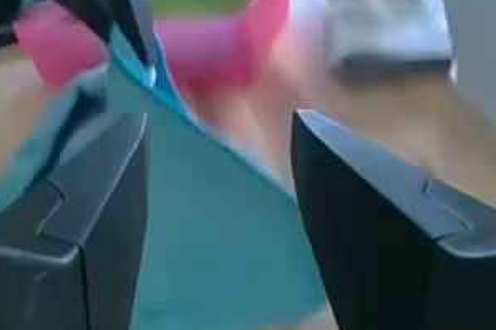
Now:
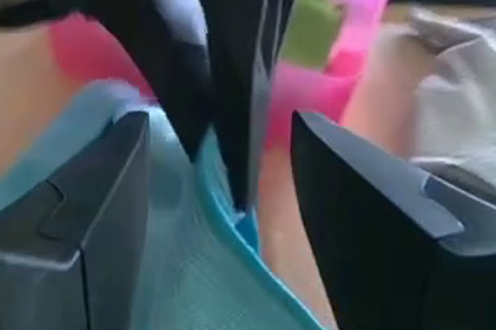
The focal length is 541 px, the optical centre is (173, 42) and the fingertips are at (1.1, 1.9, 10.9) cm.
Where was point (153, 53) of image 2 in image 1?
[77, 3]
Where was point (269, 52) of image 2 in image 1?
out of view
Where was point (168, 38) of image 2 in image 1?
out of view
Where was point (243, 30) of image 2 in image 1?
out of view
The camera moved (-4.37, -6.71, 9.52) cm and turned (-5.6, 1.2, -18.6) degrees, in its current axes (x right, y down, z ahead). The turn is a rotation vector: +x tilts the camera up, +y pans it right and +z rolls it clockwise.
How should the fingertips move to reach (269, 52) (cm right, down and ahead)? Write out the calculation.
Same point in image 1: out of view, so can't triangulate
Estimated depth ≈ 16.2 cm
Right of the camera = (x - centre x) · depth / focal length = (269 - 173) · 16.2 / 541 = 2.9 cm
Down from the camera = (y - centre y) · depth / focal length = (52 - 42) · 16.2 / 541 = 0.3 cm
From the fingertips = (right, down, depth) - fingertips = (2.9, 0.3, 16.2) - (1.1, 1.9, 10.9) = (1.8, -1.6, 5.3) cm
If I closed now, would that point be between the fingertips? no
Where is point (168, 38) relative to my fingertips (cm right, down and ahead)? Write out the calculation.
Same point in image 1: out of view, so can't triangulate
Estimated depth ≈ 15.8 cm
Right of the camera = (x - centre x) · depth / focal length = (168 - 173) · 15.8 / 541 = -0.1 cm
Down from the camera = (y - centre y) · depth / focal length = (38 - 42) · 15.8 / 541 = -0.1 cm
From the fingertips = (right, down, depth) - fingertips = (-0.1, -0.1, 15.8) - (1.1, 1.9, 10.9) = (-1.2, -2.0, 4.9) cm
If I closed now, would that point be between the fingertips? no
